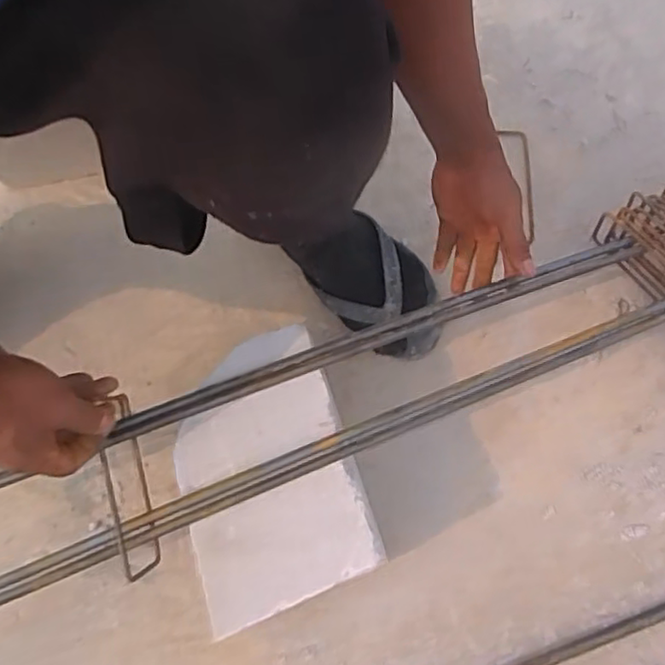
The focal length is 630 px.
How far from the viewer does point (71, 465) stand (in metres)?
0.54

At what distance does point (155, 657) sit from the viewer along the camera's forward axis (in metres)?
0.67

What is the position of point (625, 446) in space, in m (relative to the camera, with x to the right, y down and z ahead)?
(0.309, 0.116, 0.642)

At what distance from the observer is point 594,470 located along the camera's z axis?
2.116ft

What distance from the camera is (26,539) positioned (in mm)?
704

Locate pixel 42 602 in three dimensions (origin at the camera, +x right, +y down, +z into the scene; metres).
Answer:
(-0.273, 0.254, 0.701)

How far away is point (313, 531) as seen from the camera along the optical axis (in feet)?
1.84

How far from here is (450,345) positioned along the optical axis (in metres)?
0.69

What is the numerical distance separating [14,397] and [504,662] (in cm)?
48.0

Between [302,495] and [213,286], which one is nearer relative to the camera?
[302,495]

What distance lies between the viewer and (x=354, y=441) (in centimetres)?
57.5

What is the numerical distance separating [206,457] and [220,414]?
1.52 inches

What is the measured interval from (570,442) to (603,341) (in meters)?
0.14

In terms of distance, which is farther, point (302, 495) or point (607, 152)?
point (607, 152)

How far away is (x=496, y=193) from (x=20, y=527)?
22.73 inches

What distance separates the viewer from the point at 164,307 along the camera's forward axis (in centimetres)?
74.1

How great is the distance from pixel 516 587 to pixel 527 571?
0.02 m

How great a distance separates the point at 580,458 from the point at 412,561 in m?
0.20

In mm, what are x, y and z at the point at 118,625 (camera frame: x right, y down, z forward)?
(-196, 273, 683)

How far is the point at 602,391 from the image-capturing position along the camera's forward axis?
66.4cm
